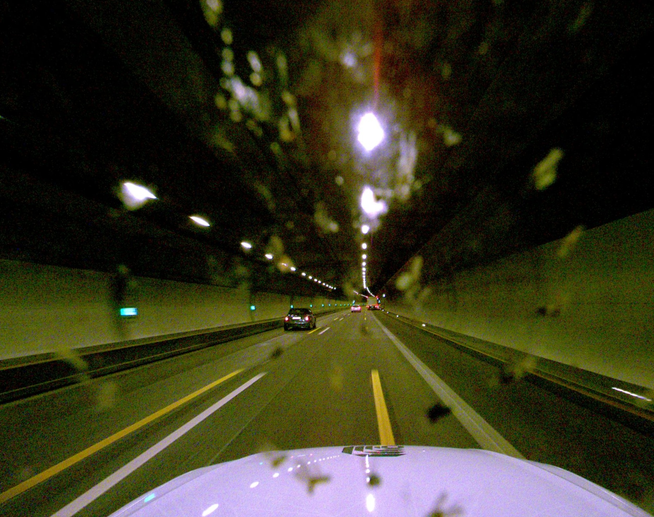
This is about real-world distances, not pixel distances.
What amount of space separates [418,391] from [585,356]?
4037 mm

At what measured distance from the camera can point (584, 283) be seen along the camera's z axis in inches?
311

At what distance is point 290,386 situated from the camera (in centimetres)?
689

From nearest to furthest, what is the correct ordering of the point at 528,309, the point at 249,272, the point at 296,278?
1. the point at 528,309
2. the point at 249,272
3. the point at 296,278

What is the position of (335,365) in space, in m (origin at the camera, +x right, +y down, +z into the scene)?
(0.24, 2.64, 9.25)

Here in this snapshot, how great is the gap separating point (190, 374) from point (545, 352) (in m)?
8.56

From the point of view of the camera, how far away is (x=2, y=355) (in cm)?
1198

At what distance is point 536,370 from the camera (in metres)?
7.61

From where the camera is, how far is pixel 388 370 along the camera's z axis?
27.2 ft

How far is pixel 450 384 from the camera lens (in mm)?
6594

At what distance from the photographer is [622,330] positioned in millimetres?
6477

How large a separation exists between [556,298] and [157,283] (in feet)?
61.7

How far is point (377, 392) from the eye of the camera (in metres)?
6.28

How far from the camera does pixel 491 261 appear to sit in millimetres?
13527

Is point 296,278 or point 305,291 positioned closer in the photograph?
point 296,278

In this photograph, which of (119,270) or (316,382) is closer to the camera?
(316,382)

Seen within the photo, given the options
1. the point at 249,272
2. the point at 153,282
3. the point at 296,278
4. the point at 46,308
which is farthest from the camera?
the point at 296,278

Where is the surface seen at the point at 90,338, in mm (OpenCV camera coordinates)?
(-9135, 3152, 15720)

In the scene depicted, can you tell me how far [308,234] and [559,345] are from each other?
46.8 ft

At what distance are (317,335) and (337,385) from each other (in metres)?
11.9

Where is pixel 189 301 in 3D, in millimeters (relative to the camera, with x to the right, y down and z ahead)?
(-8452, 2708, 24651)

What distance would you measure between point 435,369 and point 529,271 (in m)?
4.73

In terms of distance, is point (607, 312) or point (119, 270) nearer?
point (607, 312)
